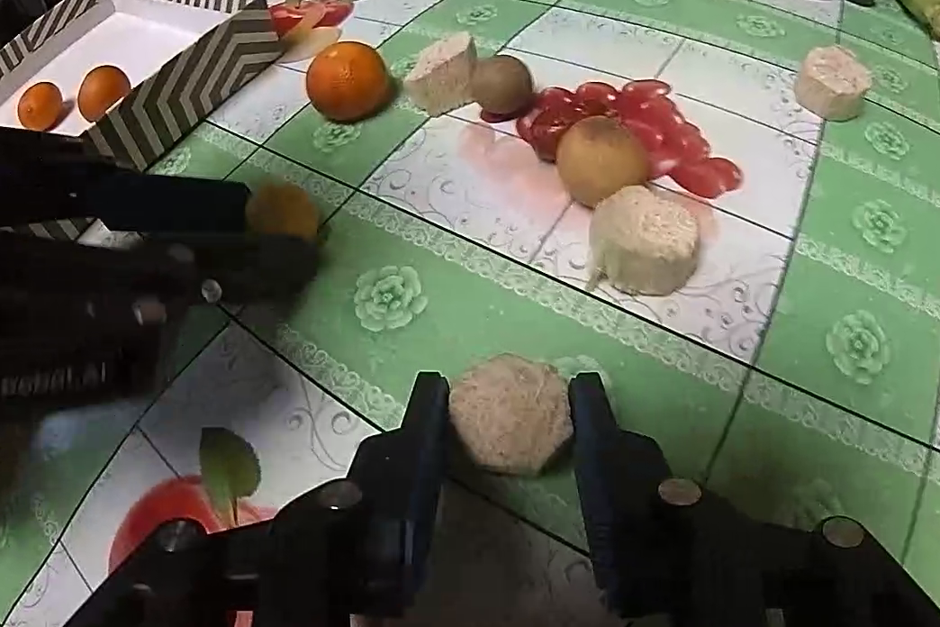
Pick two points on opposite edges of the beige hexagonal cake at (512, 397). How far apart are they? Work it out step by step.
Physical size ≈ 2.6 cm
Edges: (506, 475), (516, 354)
Size in pixels = √((516 - 506)² + (475 - 354)²) = 121 px
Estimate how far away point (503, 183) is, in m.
0.180
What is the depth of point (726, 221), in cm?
16.1
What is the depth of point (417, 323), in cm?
15.0
